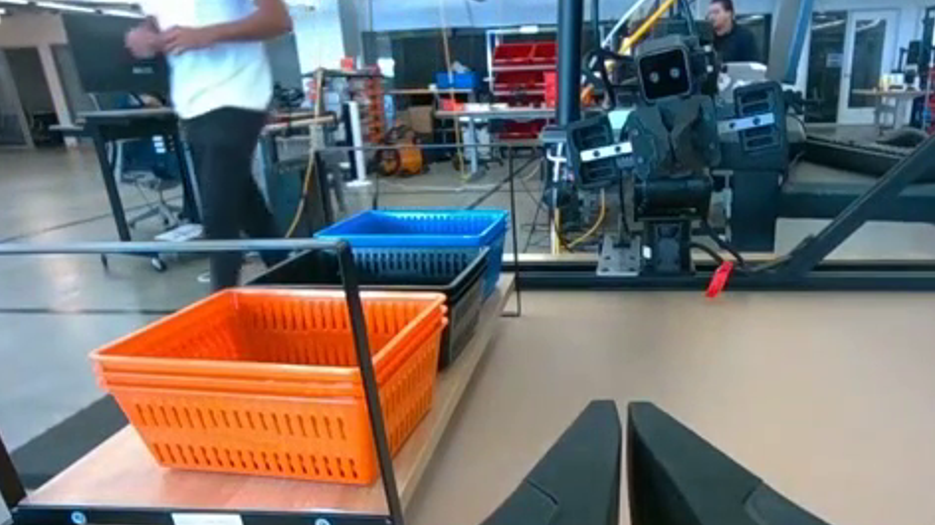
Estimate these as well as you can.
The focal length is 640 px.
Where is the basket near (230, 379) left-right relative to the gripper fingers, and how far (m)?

0.168 to the left

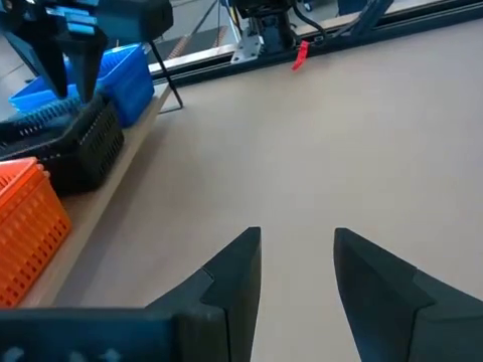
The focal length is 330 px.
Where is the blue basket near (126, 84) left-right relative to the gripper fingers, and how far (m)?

0.191 to the left

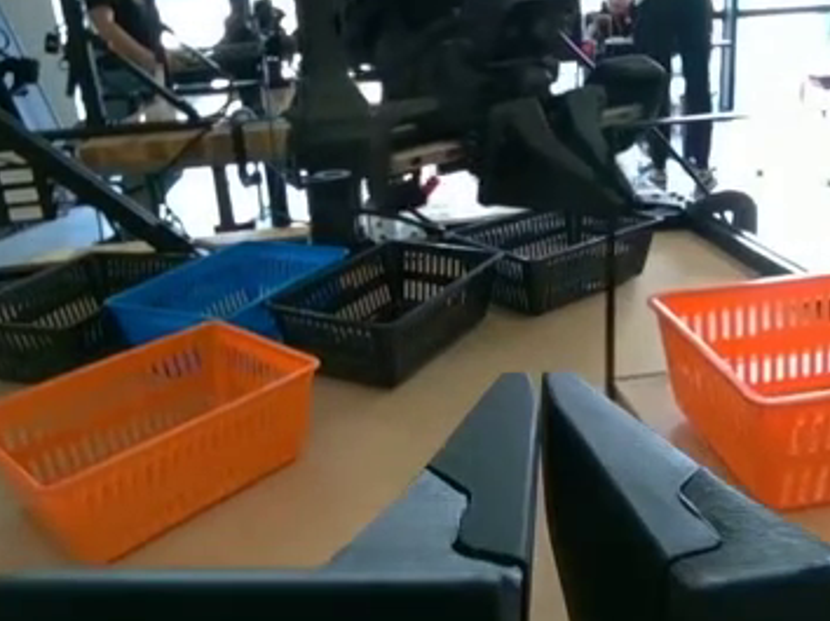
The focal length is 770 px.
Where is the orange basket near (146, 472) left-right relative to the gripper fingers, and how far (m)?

0.171 to the left

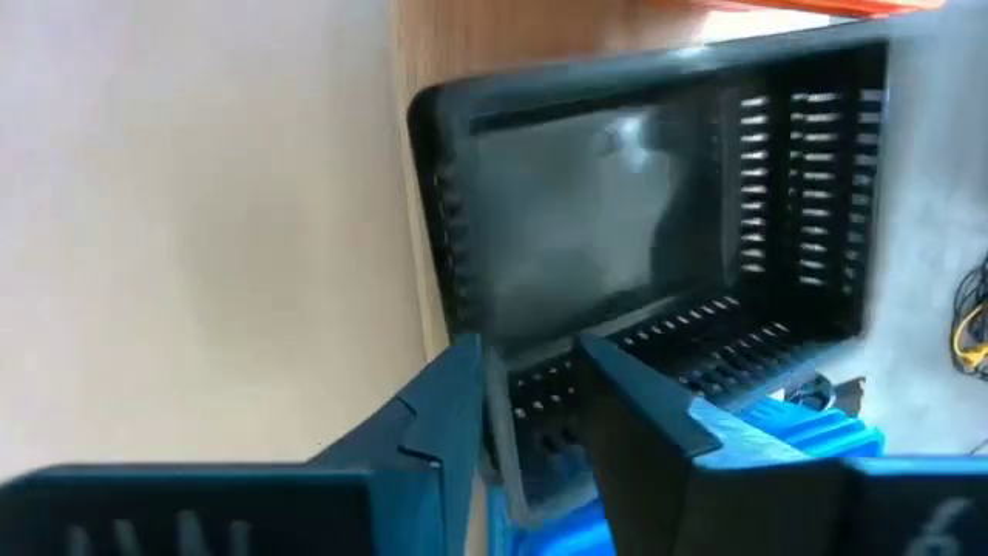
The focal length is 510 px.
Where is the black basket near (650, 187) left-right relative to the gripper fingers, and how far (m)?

0.066 to the right

